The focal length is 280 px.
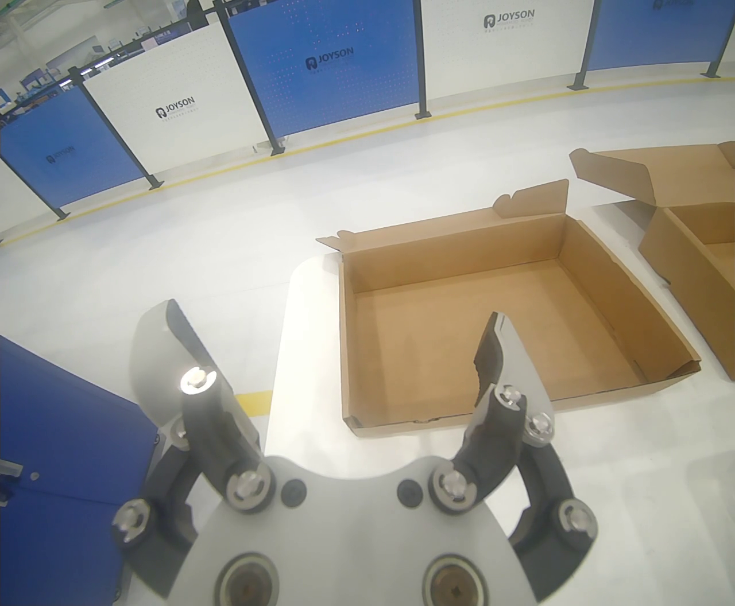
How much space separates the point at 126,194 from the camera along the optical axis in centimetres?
309.4

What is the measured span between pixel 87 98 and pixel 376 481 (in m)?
3.79

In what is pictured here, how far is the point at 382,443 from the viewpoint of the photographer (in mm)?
288

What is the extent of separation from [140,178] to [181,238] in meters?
1.67

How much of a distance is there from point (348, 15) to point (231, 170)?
1.71 metres

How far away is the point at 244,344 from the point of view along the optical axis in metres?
1.38

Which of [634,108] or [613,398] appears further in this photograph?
[634,108]

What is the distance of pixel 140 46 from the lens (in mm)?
2064

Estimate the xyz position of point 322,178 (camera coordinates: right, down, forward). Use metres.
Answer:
(-0.270, -1.030, 2.271)

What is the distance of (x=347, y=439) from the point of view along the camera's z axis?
0.978ft

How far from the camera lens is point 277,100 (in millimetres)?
2506

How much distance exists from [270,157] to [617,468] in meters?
3.28

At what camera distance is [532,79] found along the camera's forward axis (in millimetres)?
2473

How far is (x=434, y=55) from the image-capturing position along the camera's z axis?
230.1 cm

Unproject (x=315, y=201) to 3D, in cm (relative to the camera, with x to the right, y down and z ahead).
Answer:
(-30.1, -76.2, 206.9)

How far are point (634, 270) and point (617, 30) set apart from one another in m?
3.52

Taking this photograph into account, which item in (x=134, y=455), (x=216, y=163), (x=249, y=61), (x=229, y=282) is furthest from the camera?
(x=216, y=163)

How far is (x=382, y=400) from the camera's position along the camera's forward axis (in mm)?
314

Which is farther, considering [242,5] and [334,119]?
[334,119]

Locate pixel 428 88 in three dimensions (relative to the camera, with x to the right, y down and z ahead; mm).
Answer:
(688, -2033, 2518)

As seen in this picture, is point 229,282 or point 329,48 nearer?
point 229,282

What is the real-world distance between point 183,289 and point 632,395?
2.05m

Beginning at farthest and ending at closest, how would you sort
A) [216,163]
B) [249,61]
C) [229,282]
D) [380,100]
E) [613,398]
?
[216,163] > [380,100] > [249,61] > [229,282] > [613,398]
